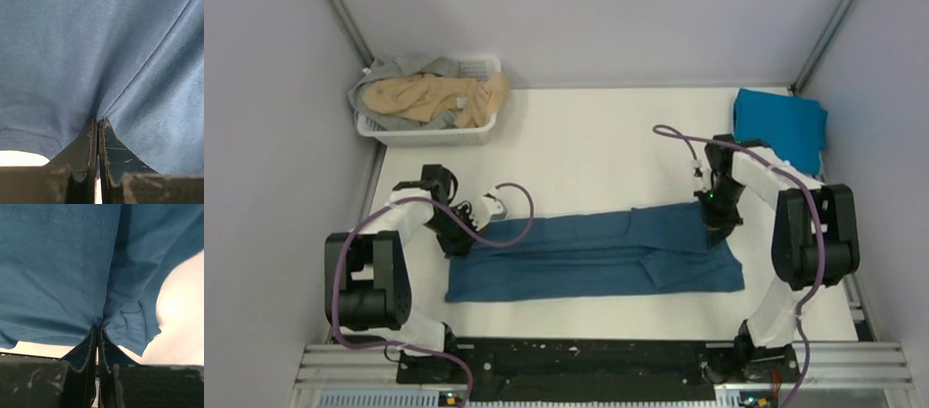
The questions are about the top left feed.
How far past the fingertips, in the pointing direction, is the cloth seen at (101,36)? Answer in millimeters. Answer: 21 mm.
